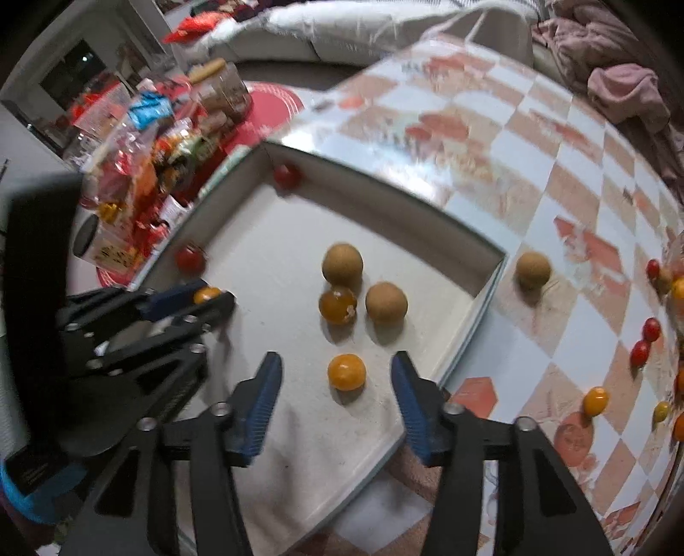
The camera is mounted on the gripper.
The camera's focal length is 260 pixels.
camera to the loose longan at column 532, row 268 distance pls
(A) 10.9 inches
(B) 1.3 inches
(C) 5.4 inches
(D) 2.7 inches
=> C
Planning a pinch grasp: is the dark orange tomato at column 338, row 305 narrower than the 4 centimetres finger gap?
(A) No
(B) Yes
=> B
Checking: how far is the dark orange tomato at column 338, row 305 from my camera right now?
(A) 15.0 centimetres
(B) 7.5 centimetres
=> A
